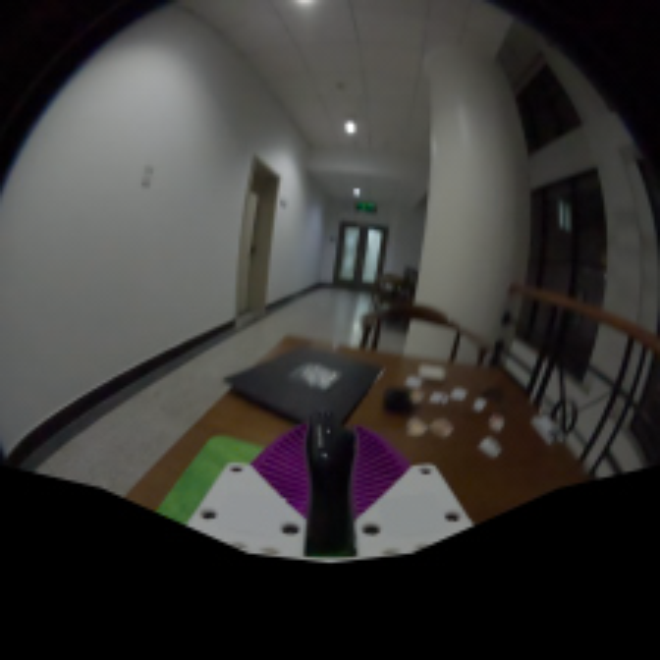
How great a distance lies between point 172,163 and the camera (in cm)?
127.8

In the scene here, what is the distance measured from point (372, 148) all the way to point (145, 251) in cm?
400.5

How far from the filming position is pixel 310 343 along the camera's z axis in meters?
0.737

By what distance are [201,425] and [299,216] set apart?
4647 mm

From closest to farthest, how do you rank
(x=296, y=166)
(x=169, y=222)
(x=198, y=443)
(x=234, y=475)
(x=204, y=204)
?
1. (x=234, y=475)
2. (x=198, y=443)
3. (x=169, y=222)
4. (x=204, y=204)
5. (x=296, y=166)

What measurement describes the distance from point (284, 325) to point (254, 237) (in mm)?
1359

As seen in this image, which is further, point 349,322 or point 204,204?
point 349,322

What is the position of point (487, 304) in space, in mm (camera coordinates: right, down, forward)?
(968, -149, 1374)

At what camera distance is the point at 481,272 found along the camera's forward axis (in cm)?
135.5

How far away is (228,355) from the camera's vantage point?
2249 millimetres

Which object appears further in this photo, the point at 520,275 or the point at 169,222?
the point at 169,222

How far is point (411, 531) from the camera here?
0.058 metres

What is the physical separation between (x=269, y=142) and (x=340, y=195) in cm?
380.6

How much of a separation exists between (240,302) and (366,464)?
3.568m

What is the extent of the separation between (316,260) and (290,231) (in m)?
2.371

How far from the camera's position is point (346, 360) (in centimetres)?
62.1

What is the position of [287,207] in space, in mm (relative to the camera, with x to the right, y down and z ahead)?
(-682, -1917, 3725)

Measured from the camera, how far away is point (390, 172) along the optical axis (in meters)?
3.798

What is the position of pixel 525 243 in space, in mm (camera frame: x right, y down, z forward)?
(1352, -595, 1315)

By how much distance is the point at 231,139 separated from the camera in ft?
5.926

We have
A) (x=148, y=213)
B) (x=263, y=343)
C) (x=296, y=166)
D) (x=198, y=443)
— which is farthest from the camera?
(x=296, y=166)

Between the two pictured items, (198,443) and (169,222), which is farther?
(169,222)

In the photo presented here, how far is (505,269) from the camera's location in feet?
4.239
